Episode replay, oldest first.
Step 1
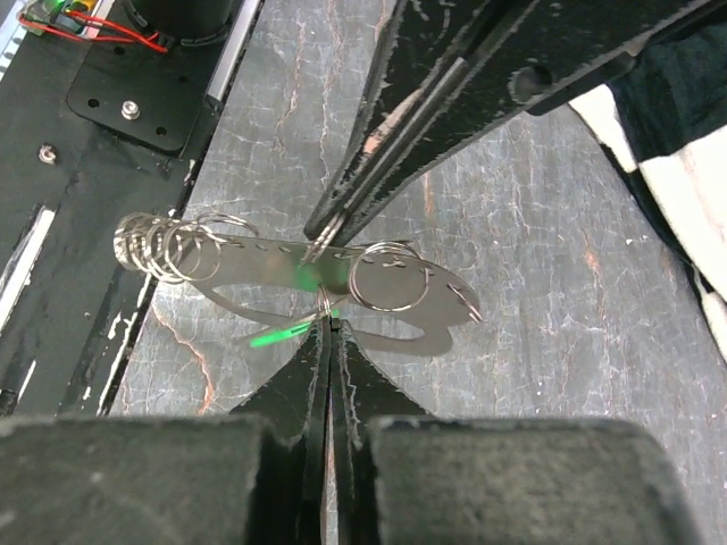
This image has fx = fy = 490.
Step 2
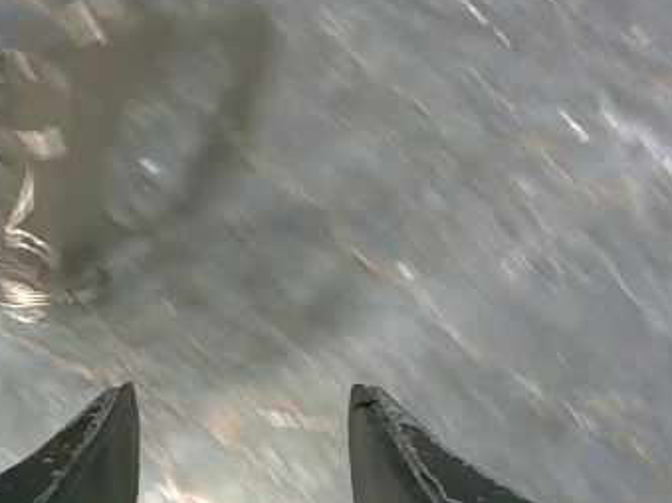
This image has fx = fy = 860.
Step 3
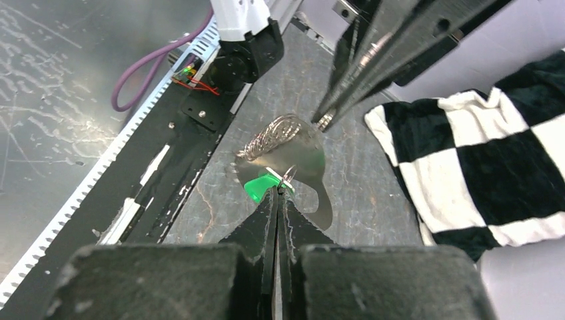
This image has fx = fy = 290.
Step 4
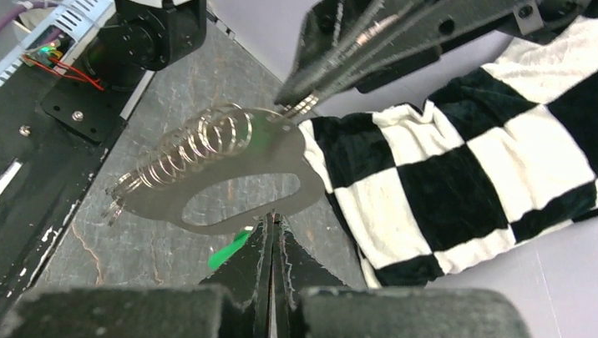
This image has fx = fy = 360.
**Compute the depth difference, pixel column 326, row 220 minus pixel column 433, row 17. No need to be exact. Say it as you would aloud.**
Nineteen inches

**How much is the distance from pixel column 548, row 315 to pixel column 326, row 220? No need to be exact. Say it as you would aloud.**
Seventeen inches

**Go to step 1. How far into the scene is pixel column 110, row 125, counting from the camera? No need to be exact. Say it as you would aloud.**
Eleven inches

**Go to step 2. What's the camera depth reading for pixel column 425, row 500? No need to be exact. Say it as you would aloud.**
Four inches

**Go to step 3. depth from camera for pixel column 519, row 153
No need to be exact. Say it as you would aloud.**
Twenty inches

